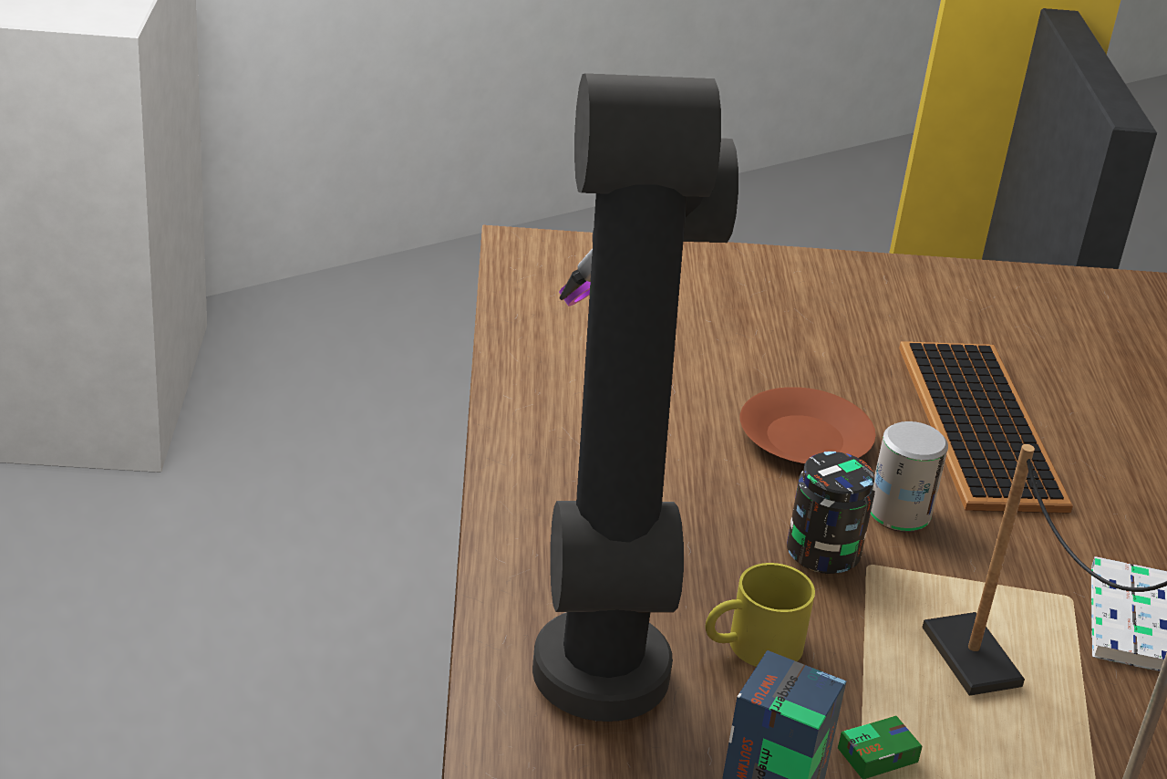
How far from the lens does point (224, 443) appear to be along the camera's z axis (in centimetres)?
367.6

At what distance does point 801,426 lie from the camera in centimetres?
223.5

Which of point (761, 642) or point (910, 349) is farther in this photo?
point (910, 349)

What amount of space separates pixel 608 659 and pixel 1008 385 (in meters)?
0.824

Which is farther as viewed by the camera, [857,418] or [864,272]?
[864,272]

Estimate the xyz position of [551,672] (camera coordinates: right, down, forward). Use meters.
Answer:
(-0.032, 0.280, 1.775)

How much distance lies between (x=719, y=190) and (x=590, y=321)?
218mm

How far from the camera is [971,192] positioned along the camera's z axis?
3592 mm

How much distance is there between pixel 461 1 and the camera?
413.0 centimetres

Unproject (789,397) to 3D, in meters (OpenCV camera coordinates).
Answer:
(0.260, 0.010, 2.266)

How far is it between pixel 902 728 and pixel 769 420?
561 mm

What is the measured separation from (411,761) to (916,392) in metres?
1.145

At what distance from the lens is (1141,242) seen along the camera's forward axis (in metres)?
4.789

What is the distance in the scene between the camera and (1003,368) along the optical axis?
7.789 feet

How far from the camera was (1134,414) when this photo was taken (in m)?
2.332

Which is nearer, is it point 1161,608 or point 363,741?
point 1161,608

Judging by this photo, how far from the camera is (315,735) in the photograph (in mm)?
3008
